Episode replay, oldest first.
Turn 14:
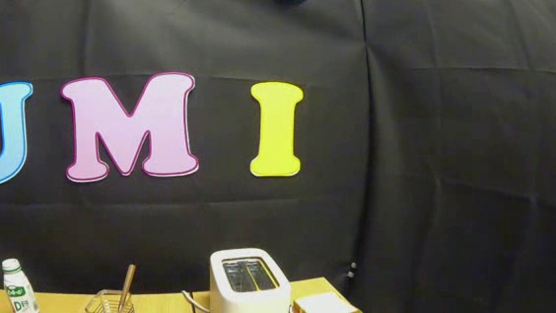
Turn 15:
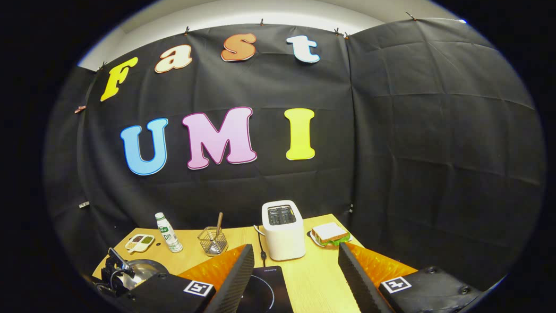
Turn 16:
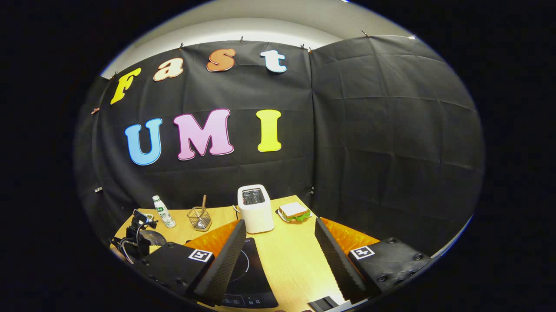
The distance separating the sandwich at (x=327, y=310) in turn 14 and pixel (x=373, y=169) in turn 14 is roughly 0.68 m.
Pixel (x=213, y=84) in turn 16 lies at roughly 0.76 m from the camera.
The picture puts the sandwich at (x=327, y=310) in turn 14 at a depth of 0.60 m.
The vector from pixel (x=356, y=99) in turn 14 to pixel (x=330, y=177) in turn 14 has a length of 0.34 m.
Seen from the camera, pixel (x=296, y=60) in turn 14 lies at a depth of 1.06 m.
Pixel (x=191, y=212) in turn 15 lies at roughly 0.86 m from the camera.
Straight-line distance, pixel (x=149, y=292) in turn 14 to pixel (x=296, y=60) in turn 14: 1.01 m.
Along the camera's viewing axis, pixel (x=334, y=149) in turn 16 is 0.96 m out.
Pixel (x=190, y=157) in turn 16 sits 0.78 m from the camera.
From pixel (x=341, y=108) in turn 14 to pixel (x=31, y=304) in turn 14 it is 1.15 m.
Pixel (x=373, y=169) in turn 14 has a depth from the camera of 1.16 m.
